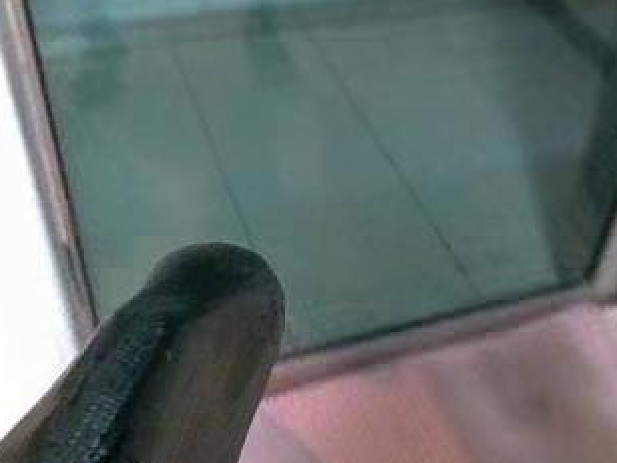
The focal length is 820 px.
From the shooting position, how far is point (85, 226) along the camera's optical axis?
812mm

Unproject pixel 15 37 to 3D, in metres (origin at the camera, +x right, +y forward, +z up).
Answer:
(-0.149, 0.437, 0.099)

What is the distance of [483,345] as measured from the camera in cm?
91.4

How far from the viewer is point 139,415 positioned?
7.0 cm

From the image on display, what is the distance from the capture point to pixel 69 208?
1.928 feet

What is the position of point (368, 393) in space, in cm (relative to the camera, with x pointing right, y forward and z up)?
(6.4, 87.6, -17.1)

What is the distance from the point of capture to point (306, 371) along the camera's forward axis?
2.899 ft

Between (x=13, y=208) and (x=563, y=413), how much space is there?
61.5 centimetres

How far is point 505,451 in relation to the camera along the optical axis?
0.850 metres

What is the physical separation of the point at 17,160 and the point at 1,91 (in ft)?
0.170

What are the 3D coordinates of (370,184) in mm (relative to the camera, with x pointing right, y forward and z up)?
(68, 896, 50)

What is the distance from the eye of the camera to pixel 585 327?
937 mm

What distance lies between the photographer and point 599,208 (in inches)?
40.68

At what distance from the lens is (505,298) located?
958 mm
